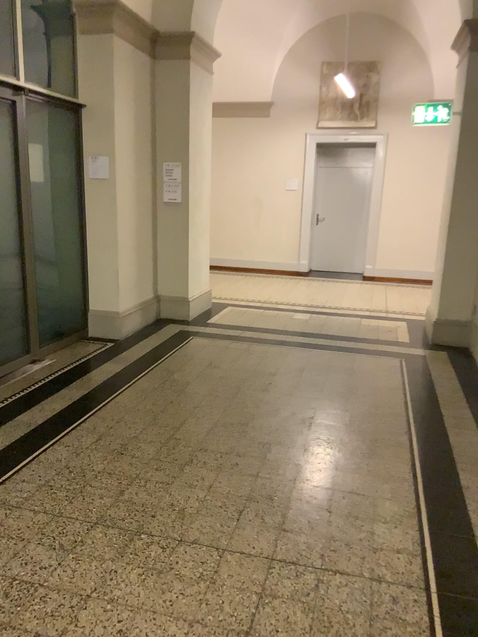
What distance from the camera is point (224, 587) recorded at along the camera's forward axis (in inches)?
79.3

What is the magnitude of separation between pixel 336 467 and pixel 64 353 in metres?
2.75

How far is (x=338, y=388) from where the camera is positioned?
4.06m

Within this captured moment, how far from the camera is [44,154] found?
444cm

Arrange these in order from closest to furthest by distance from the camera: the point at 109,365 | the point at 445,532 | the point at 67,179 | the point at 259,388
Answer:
the point at 445,532, the point at 259,388, the point at 109,365, the point at 67,179

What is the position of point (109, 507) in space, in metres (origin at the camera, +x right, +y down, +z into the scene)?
(-0.60, 0.92, 2.47)

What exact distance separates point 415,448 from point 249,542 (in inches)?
53.0

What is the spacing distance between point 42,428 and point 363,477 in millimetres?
1927

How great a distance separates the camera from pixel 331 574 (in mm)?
2088

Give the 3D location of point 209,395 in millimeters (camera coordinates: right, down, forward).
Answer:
(-210, 613, 3854)

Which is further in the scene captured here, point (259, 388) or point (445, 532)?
point (259, 388)

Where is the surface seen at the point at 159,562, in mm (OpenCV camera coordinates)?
(-316, 1009, 2127)

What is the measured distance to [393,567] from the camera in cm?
214

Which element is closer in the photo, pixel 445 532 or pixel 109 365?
pixel 445 532

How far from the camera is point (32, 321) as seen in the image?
4465mm

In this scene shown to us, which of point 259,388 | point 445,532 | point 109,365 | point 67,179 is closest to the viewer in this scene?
point 445,532

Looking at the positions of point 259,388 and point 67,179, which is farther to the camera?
point 67,179

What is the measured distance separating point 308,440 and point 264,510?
0.79m

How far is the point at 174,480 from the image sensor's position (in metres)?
2.73

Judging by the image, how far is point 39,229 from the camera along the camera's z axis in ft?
14.6

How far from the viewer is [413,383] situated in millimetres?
4191

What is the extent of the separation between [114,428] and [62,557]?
1.20 m

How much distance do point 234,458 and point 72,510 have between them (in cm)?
92
